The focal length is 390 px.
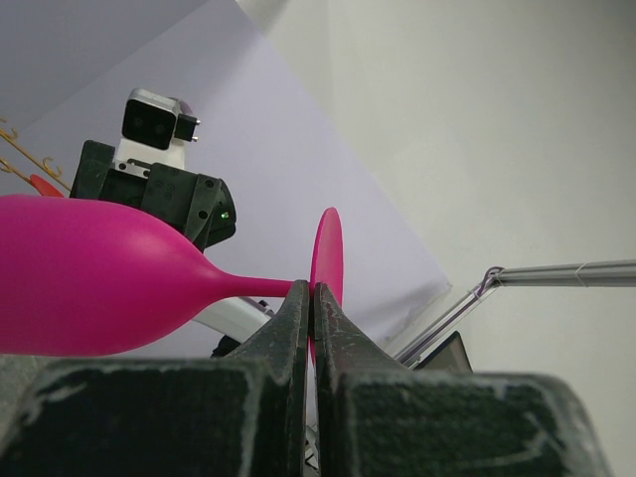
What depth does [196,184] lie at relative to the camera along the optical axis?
340 mm

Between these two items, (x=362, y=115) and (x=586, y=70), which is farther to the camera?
(x=586, y=70)

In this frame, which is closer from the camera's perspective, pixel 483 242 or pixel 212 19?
pixel 212 19

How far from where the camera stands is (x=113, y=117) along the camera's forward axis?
97.1 cm

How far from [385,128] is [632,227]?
0.830 m

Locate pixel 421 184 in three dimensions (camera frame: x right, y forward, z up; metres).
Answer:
(0.294, 1.090, 0.159)

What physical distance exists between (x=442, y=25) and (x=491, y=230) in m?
0.615

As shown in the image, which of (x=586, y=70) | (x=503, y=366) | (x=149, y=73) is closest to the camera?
(x=149, y=73)

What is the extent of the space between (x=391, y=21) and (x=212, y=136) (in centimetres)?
61.2

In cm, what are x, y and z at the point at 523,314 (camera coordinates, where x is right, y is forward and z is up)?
(59.8, 112.0, -21.3)

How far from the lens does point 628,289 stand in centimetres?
117.7

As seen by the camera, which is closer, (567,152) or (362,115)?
(362,115)

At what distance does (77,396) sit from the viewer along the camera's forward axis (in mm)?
36

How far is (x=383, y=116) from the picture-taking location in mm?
1085

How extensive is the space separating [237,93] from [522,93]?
83.8 cm

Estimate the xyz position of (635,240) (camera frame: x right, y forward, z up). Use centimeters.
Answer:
(97.7, 117.9, 0.1)

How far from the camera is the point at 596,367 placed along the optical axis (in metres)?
1.147

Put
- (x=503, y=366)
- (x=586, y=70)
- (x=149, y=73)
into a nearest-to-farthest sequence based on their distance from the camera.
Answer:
(x=149, y=73) < (x=503, y=366) < (x=586, y=70)

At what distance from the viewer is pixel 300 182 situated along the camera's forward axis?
3.350 feet

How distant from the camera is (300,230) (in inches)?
39.80

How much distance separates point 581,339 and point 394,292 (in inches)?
23.94

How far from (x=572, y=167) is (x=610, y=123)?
0.638 feet

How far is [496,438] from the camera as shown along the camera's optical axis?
34 mm
